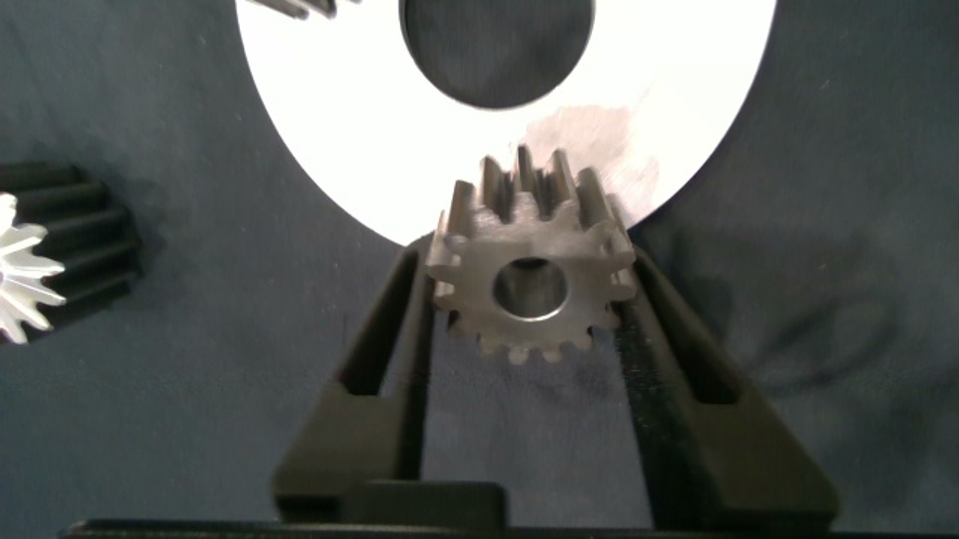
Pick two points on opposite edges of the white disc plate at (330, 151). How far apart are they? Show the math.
True size ≈ 12.8 cm
Opposite edges: (273, 122), (731, 122)
Size in pixels = 731 - 273 = 458 px
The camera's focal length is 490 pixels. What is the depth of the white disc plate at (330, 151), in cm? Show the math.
Depth = focal length * true size / size in pixels = 490 * 12.8 / 458 = 13.7 cm
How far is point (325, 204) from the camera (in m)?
0.149
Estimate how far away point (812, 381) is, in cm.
15.8
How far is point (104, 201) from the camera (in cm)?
15.4
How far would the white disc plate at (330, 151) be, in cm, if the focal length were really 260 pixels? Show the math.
Depth = focal length * true size / size in pixels = 260 * 12.8 / 458 = 7.3 cm
